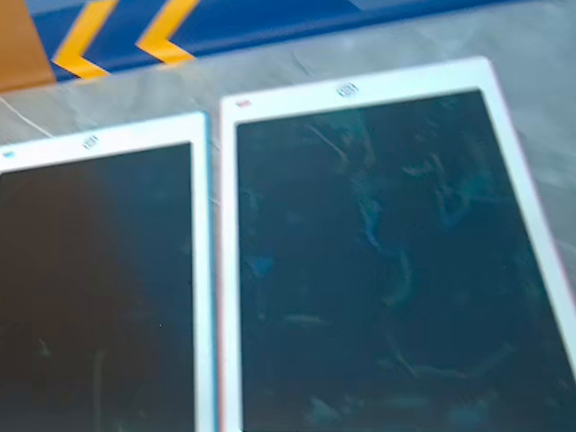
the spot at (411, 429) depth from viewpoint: 0.343 m
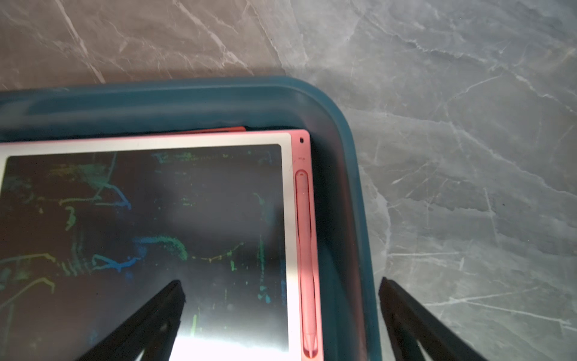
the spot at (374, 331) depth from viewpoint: 0.109 m
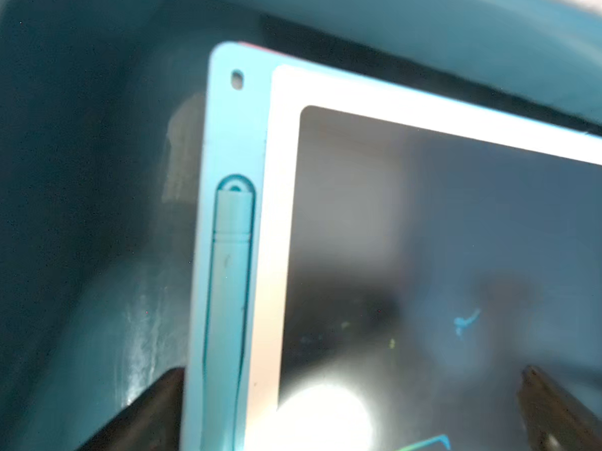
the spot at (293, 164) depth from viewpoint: 0.102 m
